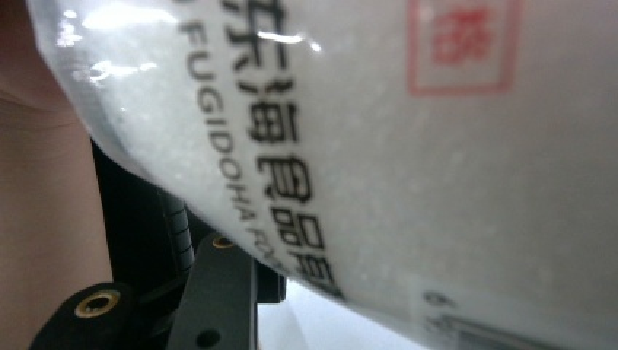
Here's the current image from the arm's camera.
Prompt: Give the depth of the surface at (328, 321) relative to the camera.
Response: 26.3 cm

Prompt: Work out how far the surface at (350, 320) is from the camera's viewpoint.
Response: 25.1 cm

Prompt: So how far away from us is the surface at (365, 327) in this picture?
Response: 24.0 cm

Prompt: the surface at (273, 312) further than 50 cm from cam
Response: no

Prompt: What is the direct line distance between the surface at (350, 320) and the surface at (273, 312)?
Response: 9.0 cm

